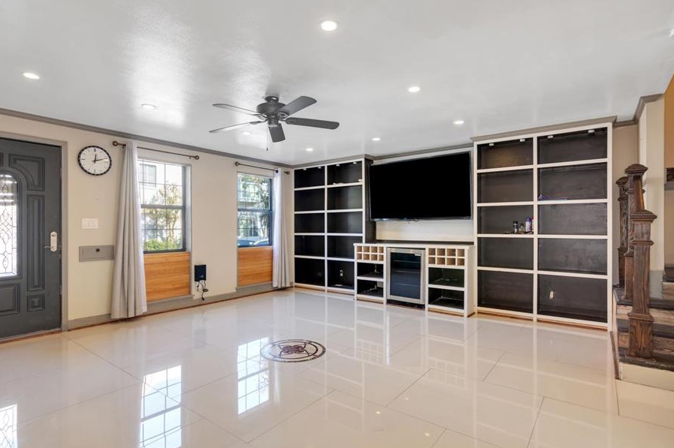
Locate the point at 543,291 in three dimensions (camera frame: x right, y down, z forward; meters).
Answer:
(2.98, 0.98, 5.25)

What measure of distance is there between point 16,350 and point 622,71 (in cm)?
657

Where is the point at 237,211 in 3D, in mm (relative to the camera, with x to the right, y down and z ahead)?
(-1879, -240, 6660)

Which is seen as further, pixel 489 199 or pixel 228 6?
pixel 489 199

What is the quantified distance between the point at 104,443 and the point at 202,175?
15.1 feet

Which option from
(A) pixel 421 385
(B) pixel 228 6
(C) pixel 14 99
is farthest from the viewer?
(C) pixel 14 99

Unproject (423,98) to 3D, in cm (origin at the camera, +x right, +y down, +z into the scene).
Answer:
(91, -134, 387)

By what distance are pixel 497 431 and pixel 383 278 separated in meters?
3.97

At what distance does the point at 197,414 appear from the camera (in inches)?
97.2

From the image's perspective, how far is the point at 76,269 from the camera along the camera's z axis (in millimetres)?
4606

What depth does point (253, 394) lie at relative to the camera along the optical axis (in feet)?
9.13

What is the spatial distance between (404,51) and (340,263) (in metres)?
5.18

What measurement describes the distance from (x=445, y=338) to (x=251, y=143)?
13.3 feet

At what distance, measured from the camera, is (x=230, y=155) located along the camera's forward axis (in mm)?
6484

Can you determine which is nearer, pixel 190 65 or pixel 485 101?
pixel 190 65

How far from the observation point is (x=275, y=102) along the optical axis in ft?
11.7

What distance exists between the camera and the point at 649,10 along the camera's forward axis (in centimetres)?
236

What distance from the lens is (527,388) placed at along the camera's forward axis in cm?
295

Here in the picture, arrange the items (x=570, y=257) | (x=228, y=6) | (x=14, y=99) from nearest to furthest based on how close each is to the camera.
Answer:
1. (x=228, y=6)
2. (x=14, y=99)
3. (x=570, y=257)

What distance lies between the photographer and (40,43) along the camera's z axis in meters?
2.60

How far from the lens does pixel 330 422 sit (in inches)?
94.0

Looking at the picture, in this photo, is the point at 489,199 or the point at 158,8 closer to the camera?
the point at 158,8

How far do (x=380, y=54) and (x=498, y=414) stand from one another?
2.81 metres
